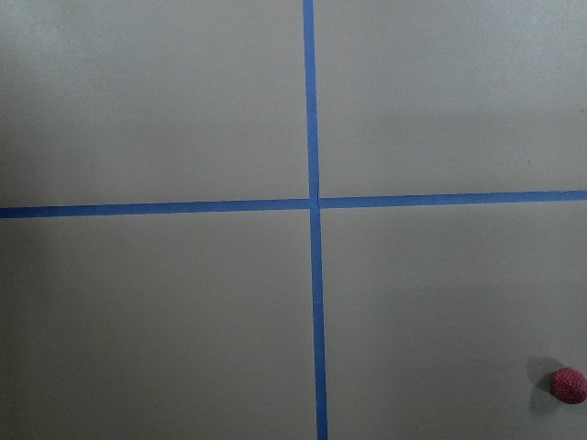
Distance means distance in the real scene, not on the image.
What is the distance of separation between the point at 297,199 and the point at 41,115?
0.848ft

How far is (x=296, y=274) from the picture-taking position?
403 mm

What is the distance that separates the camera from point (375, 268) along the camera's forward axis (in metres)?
0.403

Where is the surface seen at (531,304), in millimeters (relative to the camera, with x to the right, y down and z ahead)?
(224, 78, 401)

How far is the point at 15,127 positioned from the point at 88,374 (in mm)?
246

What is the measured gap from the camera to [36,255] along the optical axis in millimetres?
406

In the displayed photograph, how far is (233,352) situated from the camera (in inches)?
15.82

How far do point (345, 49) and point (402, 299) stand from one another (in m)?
0.244

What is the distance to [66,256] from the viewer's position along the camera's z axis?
40.5 centimetres

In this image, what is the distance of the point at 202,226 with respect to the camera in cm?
40.5

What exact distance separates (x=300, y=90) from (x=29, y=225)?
11.36 inches

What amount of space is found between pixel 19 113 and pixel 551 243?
523 mm

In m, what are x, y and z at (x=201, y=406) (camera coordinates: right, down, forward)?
(-0.087, 0.173, 0.401)

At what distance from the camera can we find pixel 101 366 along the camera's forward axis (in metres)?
0.403

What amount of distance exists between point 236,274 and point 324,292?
85mm

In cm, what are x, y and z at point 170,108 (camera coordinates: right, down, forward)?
(-11.8, -10.9, 40.8)

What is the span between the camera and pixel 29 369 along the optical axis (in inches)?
15.87

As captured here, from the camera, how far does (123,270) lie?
1.329 ft
